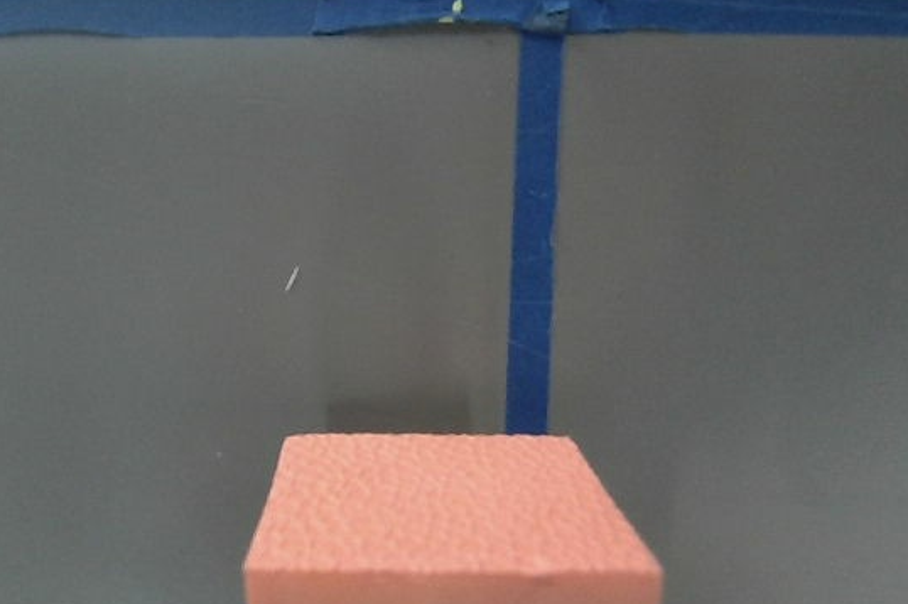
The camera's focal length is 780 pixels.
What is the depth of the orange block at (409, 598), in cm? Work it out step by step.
Physical span ≈ 6.1 cm
Edges: (247, 598), (659, 598)
Span in the image = 659 − 247 = 412 px
Distance = focal length × physical span ÷ span in the image = 780 × 6.1 ÷ 412 = 11.5 cm
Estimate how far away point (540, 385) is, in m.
0.183
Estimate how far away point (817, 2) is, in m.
0.171
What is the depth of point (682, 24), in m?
0.172
